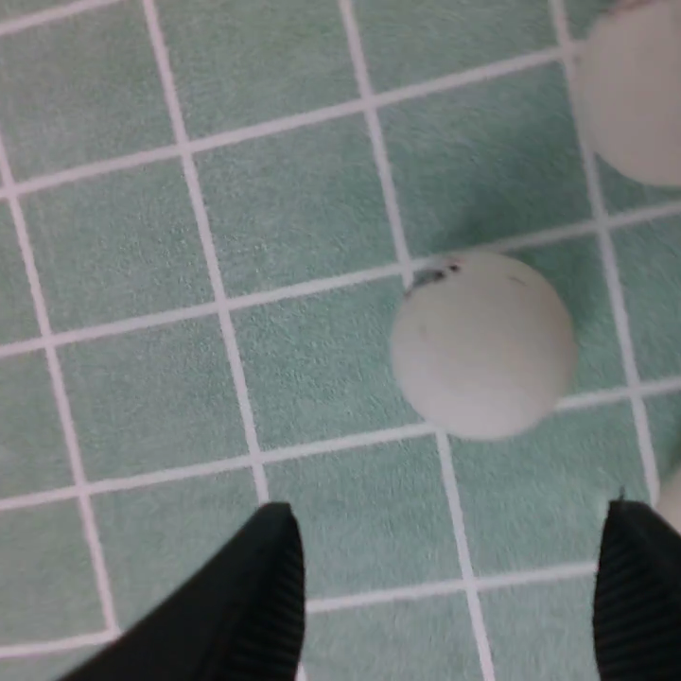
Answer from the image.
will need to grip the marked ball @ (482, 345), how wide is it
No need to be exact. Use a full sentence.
The estimated width of the marked ball @ (482, 345) is 4 centimeters.
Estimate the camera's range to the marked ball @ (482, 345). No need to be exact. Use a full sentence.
The picture puts the marked ball @ (482, 345) at a depth of 18 centimeters.
